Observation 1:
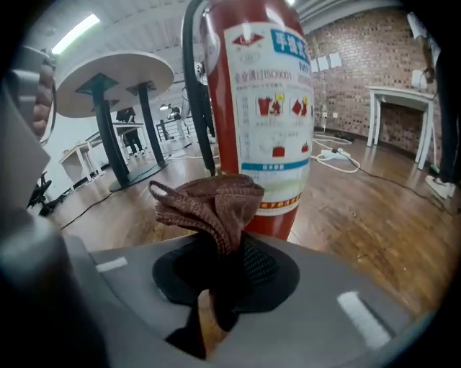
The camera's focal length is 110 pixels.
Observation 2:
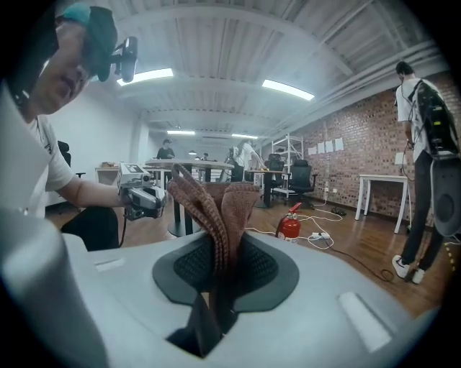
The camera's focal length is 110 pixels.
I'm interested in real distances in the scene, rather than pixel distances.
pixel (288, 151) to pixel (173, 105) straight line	3.73 m.
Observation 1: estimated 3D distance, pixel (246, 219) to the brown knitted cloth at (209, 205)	0.04 m.
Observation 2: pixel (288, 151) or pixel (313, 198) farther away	Pixel (288, 151).
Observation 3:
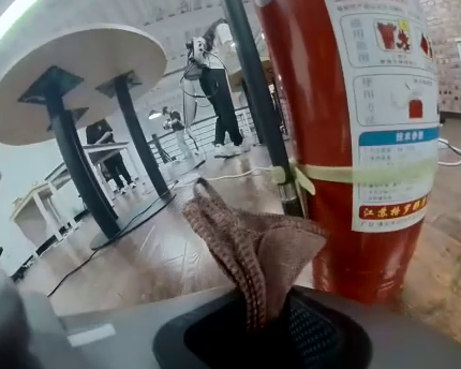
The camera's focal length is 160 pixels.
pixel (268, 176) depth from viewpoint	0.63 m.
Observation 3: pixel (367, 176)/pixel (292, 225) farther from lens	Pixel (292, 225).
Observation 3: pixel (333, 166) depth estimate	0.08 m.
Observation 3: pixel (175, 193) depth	0.85 m.
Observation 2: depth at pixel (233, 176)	1.77 m.
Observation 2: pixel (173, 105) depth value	2.71 m.
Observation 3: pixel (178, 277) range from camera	0.28 m.
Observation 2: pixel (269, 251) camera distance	0.07 m.
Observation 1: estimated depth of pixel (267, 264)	0.06 m.
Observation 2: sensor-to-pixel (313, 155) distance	2.43 m.
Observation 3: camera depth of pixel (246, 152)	1.29 m.
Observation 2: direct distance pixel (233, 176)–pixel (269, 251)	1.71 m.
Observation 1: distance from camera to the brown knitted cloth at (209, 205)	0.09 m.
